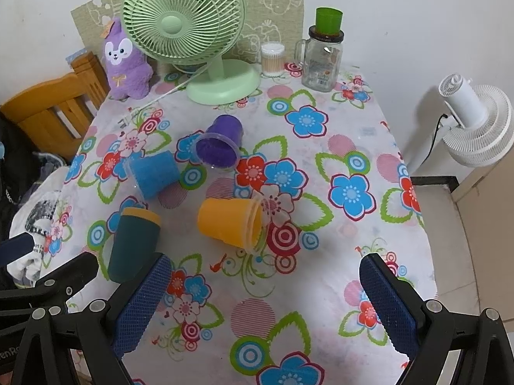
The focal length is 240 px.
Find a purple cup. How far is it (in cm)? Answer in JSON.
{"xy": [214, 150], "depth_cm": 39.3}
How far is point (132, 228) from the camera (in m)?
0.291
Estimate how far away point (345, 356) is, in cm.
24.8
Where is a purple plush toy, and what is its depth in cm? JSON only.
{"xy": [128, 70], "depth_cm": 45.5}
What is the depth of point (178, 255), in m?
0.329
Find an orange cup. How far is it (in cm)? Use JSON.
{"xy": [233, 221], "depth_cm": 28.5}
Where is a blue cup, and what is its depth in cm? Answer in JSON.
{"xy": [154, 173], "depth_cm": 34.0}
